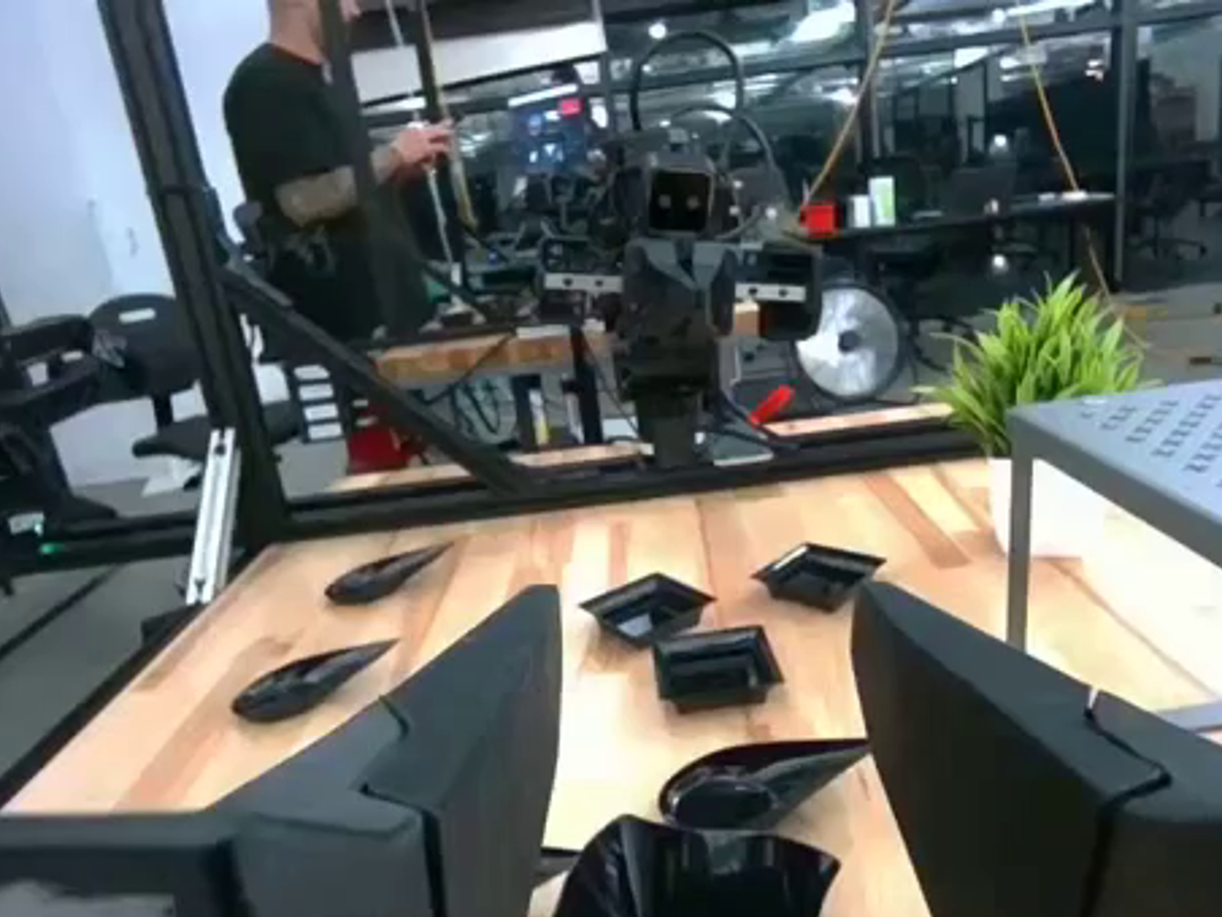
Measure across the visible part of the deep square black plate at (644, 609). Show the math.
Physical size: about 6.1 cm
Edges: (605, 627), (698, 590)
Apparent size = sqrt((698 - 605)^2 + (627 - 590)^2) = 100 px
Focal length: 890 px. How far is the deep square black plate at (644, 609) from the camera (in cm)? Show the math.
Depth = focal length * physical size / apparent size = 890 * 6.1 / 100 = 54.3 cm
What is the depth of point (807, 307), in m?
0.585
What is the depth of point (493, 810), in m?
0.072
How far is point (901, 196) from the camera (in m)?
4.226
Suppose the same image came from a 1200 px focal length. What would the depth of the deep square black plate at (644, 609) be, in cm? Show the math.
Depth = focal length * physical size / apparent size = 1200 * 6.1 / 100 = 73.2 cm
